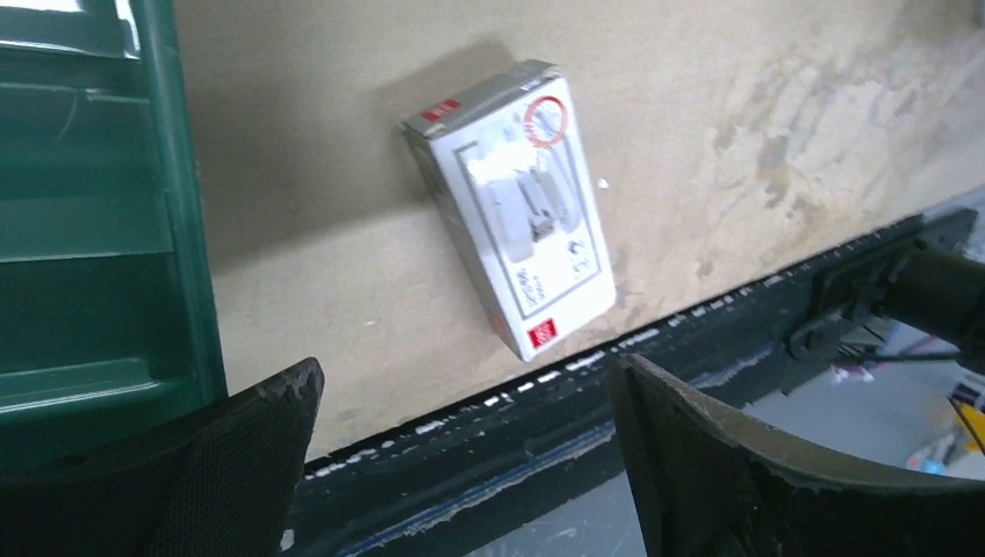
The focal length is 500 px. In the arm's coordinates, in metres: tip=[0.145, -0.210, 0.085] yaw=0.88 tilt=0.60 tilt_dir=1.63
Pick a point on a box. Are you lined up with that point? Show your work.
Box: pixel (494, 142)
Spot straight below the gripper: (398, 272)
Error right in the image ~ 0.027 m
Error up in the image ~ 0.058 m
Image right, in the arm's axes = (cos(yaw), sin(yaw)) = (cos(0.88), sin(0.88)) = (0.637, 0.771)
Image up, in the arm's axes = (-sin(yaw), cos(yaw)) = (-0.771, 0.637)
Move = error right * image right + error up * image up = 0.027 * (0.637, 0.771) + 0.058 * (-0.771, 0.637) = (-0.028, 0.058) m
Goal = tip + move = (0.145, -0.210) + (-0.028, 0.058) = (0.117, -0.152) m
Distance to move = sqrt((-0.028)**2 + 0.058**2) = 0.064 m
Lined up (within 0.02 m)? 0.064 >= 0.02, so no
